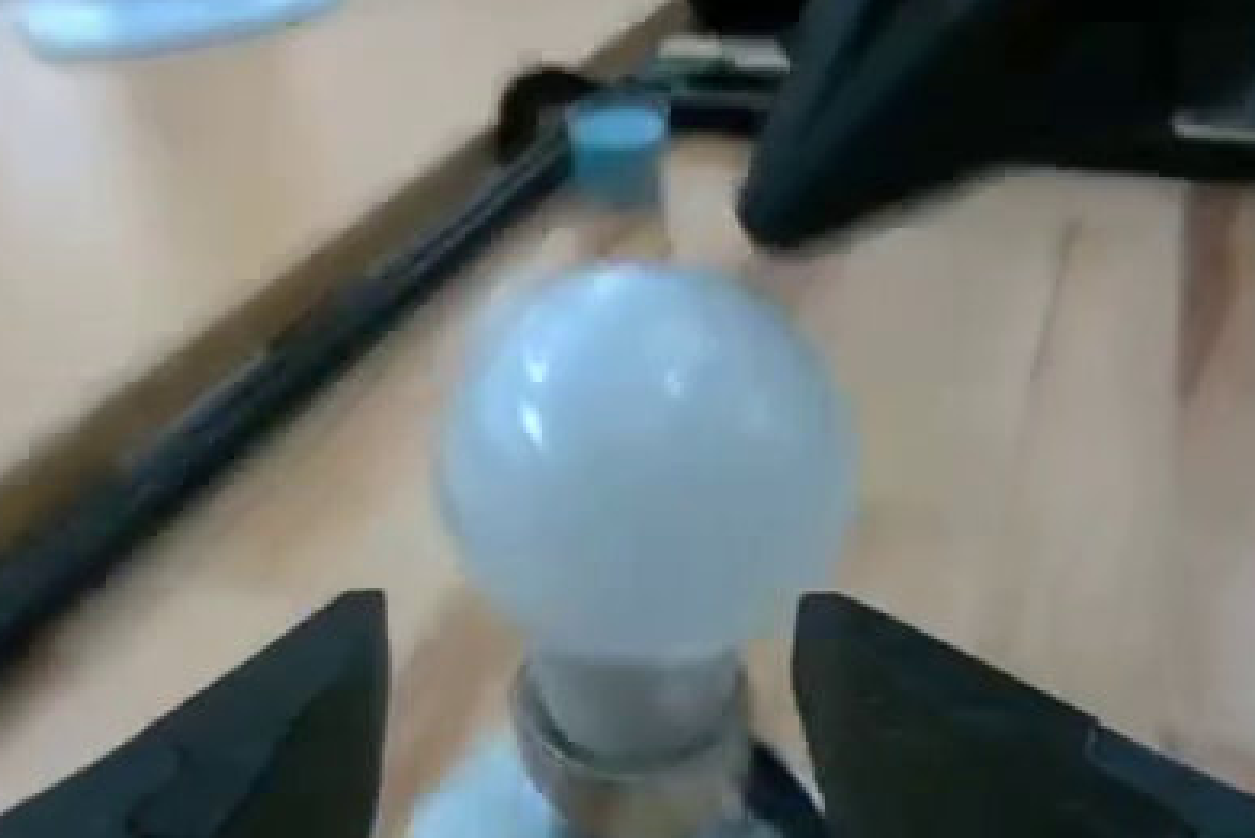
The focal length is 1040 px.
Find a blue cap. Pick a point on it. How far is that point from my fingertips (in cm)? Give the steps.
Where the fingertips would meet: at (596, 637), depth ~ 11.0 cm
Blue cap: at (614, 123), depth ~ 52.4 cm
Ahead = object depth - fingertip depth = 52.4 - 11.0 = 41.4 cm
Right of the fingertips ~ 4.8 cm
Down from the fingertips ~ -18.6 cm
Distance = sqrt(ahead**2 + right**2 + down**2) = sqrt(41.4**2 + 4.8**2 + (-18.6)**2) = 45.6 cm
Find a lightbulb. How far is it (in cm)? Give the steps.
Location: (643, 441)
Opposite edges: (594, 271), (699, 665)
Apparent size = sqrt((699 - 594)**2 + (665 - 271)**2) = 408 px
True size ~ 5.3 cm
Depth = focal length * true size / apparent size = 1040 * 5.3 / 408 = 13.5 cm
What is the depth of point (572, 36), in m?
0.769
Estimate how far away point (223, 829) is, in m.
0.059
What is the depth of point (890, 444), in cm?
35.0
